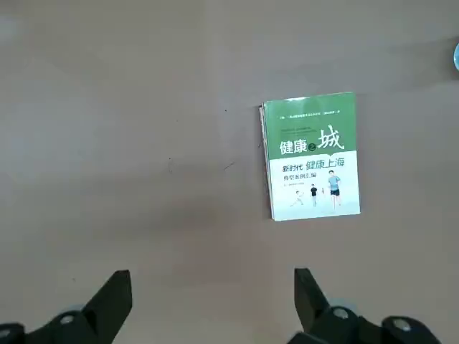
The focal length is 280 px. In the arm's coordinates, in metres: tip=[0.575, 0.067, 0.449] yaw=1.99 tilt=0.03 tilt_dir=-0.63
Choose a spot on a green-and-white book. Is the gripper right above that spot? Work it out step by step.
Green-and-white book: pixel (310, 142)
Going straight down, the gripper lands at: (232, 172)
Offset right in the image ~ 0.153 m
Offset up in the image ~ 0.061 m
Image right, in the arm's axes = (cos(yaw), sin(yaw)) = (cos(1.99), sin(1.99)) = (-0.407, 0.913)
Image up, in the arm's axes = (-sin(yaw), cos(yaw)) = (-0.913, -0.407)
Move = offset right * image right + offset up * image up = 0.153 * (-0.407, 0.913) + 0.061 * (-0.913, -0.407) = (-0.118, 0.115) m
New position = tip + move = (0.575, 0.067) + (-0.118, 0.115) = (0.457, 0.182) m
Distance to move = sqrt((-0.118)**2 + 0.115**2) = 0.165 m
Lined up (within 0.02 m)? 0.165 >= 0.02, so no
